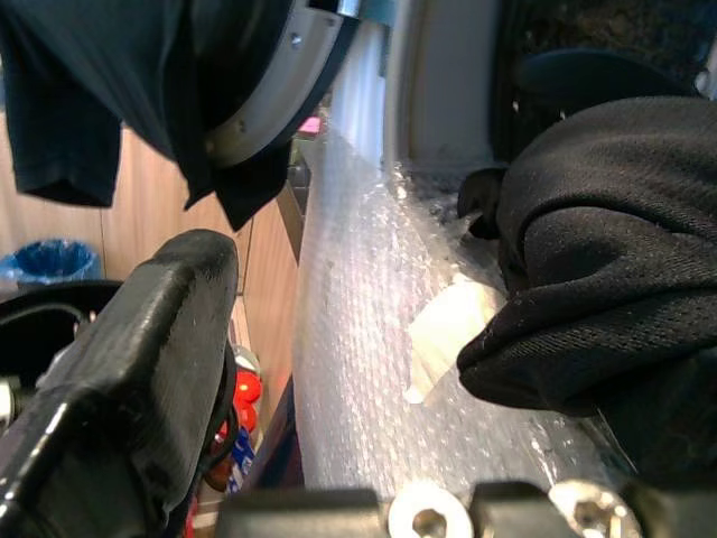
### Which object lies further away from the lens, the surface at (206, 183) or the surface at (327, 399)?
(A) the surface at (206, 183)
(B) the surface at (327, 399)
A

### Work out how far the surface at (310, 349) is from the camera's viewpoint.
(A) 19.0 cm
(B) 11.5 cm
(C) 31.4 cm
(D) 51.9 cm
C

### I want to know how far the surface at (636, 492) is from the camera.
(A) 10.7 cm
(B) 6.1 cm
B

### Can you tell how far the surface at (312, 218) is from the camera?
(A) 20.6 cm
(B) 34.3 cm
B

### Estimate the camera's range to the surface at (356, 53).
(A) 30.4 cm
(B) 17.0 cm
A

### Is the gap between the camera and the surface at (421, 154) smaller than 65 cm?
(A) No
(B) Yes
B

